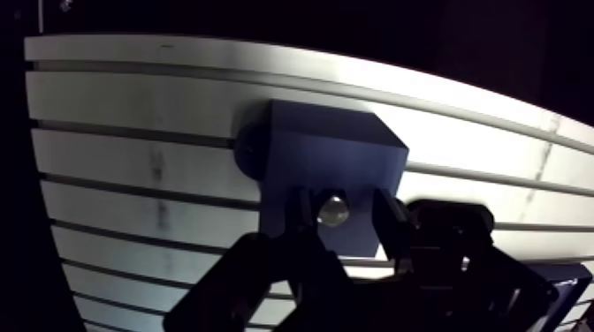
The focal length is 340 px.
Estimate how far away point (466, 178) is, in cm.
26.4
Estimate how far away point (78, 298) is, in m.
0.317
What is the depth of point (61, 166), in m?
0.247
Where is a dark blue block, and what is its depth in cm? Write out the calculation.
Location: (337, 151)
Edge pixels: (266, 171), (396, 189)
Size in pixels = √((396 − 266)² + (189 − 171)²) = 131 px
Actual size ≈ 7.3 cm
Depth = focal length × actual size / size in pixels = 340 × 7.3 / 131 = 18.9 cm
